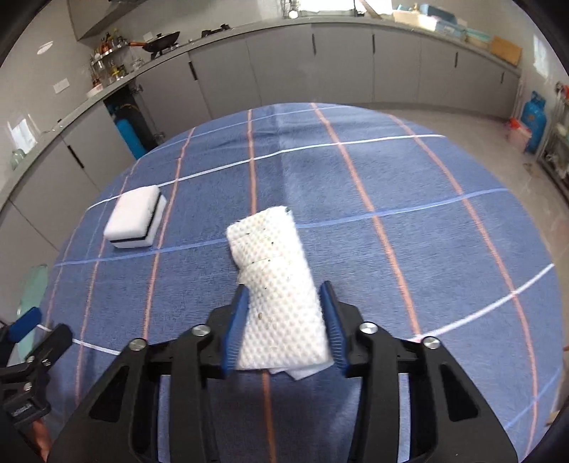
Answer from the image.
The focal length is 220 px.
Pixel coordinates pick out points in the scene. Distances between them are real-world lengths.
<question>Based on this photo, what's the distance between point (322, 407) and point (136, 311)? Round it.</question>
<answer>My estimate is 15 cm.</answer>
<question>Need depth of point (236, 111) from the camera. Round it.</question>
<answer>Approximately 141 cm.</answer>
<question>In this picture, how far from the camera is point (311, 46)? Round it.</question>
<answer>103 cm from the camera.</answer>
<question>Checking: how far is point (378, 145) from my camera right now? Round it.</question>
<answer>I'd estimate 20 cm.</answer>
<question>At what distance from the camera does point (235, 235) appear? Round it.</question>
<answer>Maybe 14 cm.</answer>
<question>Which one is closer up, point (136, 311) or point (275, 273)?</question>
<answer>It looks like point (275, 273) is nearer.</answer>
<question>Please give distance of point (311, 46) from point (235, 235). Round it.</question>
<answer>153 cm or so.</answer>
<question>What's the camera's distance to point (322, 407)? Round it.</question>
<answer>It's roughly 9 cm from the lens.</answer>
